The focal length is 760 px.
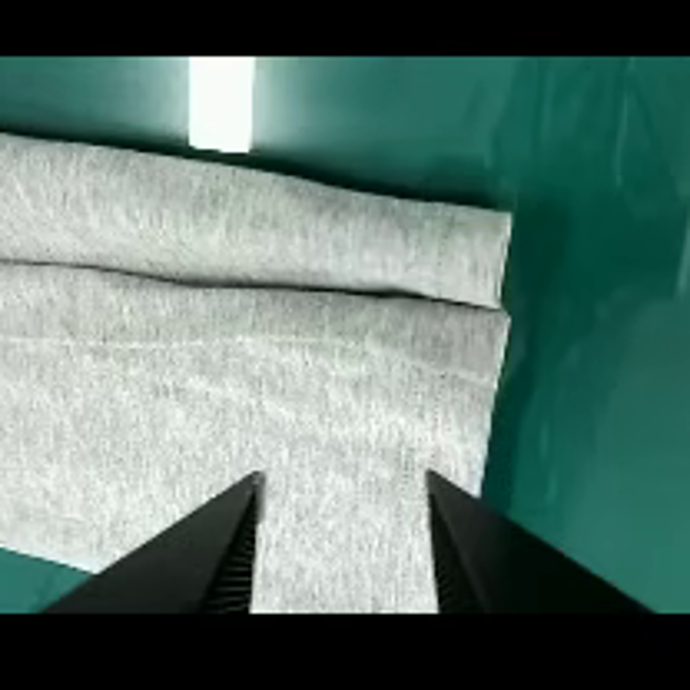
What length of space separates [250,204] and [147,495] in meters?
0.114

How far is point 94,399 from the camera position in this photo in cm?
24.7

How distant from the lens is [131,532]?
0.882 ft

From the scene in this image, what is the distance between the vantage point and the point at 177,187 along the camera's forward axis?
20.9cm

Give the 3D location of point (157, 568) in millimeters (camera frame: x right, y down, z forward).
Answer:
(-29, 35, 116)

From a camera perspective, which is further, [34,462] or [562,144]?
[34,462]

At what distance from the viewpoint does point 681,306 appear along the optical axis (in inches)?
7.92

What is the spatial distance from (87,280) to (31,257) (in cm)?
2.0

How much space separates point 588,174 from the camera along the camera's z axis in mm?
192

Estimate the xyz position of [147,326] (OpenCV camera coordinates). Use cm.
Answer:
(-6.1, -0.6, 23.2)

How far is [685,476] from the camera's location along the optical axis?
0.221 m

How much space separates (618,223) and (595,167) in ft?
0.051

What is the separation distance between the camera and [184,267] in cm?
22.3

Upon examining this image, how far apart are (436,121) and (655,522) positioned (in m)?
0.132

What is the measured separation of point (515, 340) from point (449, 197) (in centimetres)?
4.4

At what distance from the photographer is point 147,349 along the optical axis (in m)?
0.236

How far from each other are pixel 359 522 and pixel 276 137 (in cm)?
12.3

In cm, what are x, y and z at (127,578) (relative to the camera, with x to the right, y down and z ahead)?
(-3.3, 3.5, 11.2)

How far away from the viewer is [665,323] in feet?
0.669
